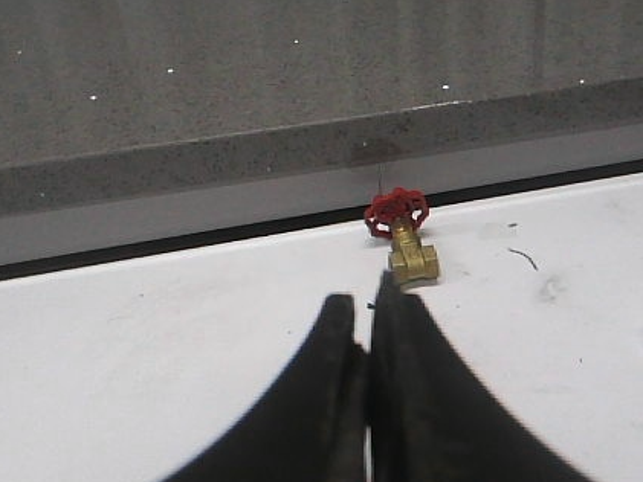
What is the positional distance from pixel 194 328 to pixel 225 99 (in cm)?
20.4

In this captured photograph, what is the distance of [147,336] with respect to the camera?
0.541m

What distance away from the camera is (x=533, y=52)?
656 mm

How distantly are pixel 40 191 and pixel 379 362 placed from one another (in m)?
0.519

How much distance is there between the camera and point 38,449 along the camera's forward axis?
467 millimetres

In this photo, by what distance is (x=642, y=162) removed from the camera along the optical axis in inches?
25.67

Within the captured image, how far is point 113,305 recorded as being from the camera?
0.573 m

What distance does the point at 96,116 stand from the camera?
0.630 m

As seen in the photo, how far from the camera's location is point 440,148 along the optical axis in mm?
607

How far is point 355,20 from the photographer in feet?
2.564

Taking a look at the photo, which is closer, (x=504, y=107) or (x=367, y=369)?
(x=367, y=369)

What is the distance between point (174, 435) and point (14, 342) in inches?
6.29

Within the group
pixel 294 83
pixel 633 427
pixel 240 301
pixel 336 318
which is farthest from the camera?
pixel 294 83

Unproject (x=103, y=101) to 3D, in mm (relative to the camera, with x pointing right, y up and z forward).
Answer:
(-188, 121, 657)

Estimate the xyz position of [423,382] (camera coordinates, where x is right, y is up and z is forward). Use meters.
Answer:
(0.013, -0.017, 0.094)

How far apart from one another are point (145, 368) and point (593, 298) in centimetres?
30.8

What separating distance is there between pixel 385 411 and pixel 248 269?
19.44 inches

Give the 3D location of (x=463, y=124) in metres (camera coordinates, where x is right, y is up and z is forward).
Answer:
(0.115, 0.094, 0.596)

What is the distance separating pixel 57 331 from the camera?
1.820ft

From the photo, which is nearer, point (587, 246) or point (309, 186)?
point (587, 246)

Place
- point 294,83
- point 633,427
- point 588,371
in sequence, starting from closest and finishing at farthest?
point 633,427 → point 588,371 → point 294,83

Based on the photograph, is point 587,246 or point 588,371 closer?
point 588,371

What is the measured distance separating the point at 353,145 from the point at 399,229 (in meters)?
0.080
